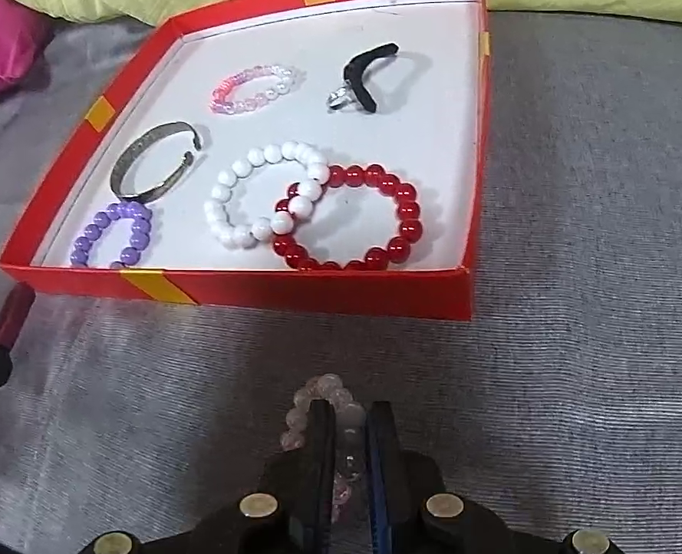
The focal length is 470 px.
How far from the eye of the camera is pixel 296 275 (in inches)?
6.29

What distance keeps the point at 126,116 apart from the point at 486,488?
344 millimetres

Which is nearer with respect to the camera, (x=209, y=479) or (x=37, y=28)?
(x=209, y=479)

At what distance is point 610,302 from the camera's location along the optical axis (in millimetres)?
153

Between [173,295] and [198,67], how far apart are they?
0.726 ft

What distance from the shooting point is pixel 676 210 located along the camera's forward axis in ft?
0.547

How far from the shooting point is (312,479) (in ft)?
0.284

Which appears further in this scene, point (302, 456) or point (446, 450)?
point (446, 450)

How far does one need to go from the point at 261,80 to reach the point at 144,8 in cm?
19.7

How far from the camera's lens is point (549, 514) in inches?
4.70

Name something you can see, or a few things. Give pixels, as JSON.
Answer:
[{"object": "pale pink bead bracelet", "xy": [353, 417]}]

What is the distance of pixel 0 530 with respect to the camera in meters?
0.160

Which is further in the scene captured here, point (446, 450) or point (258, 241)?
point (258, 241)

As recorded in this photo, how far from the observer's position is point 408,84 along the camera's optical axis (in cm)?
24.6

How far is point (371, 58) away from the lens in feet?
0.854

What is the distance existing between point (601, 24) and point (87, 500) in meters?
0.409

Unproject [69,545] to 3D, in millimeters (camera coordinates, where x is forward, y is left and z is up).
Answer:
(149, 114, -111)

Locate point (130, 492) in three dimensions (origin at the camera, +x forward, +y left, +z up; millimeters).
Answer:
(157, 83, -83)
